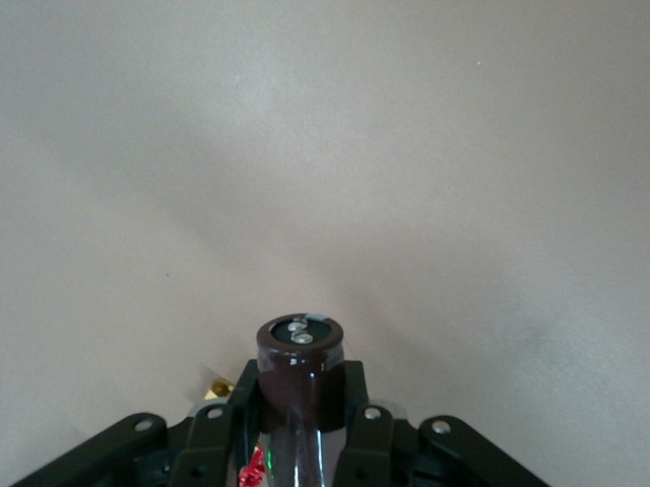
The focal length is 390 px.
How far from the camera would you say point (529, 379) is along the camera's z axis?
281 mm

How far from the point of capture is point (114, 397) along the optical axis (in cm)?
31.9

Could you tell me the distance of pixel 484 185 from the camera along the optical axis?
10.57 inches

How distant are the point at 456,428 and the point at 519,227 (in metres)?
0.198

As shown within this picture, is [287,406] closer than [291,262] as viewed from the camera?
Yes

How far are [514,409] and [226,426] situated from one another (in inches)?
9.78

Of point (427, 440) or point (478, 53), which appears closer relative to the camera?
point (427, 440)

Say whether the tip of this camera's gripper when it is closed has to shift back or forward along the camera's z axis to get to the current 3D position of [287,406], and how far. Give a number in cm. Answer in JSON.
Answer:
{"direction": "back", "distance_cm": 3.3}

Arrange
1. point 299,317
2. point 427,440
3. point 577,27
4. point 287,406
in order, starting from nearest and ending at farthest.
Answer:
point 427,440 < point 287,406 < point 299,317 < point 577,27

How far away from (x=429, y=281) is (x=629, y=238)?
5.33 inches

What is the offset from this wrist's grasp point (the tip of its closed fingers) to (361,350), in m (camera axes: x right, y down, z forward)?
(0.035, 0.014, 0.127)

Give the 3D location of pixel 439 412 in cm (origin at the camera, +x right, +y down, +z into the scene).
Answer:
(8.2, 12.2, 29.1)

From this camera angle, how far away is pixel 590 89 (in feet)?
0.835

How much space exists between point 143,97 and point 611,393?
0.398 m

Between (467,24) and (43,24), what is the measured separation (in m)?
0.304

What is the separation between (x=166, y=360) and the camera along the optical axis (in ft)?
1.016

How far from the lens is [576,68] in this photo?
254 mm

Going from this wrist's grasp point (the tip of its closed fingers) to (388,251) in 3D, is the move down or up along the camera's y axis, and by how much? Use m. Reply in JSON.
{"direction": "up", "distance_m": 0.060}

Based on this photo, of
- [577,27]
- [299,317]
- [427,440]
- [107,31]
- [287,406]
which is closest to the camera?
[427,440]

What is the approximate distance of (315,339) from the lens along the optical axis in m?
0.139

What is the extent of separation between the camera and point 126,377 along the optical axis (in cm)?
31.6

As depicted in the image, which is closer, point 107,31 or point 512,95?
point 512,95

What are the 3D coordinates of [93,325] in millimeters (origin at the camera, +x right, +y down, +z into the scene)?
(-188, 62, 313)

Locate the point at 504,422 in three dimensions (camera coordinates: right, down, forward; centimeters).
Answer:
(12.9, 12.8, 28.6)

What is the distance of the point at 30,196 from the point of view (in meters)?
0.306

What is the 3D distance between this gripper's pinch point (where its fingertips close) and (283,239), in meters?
0.143

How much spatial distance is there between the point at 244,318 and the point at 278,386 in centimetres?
17.3
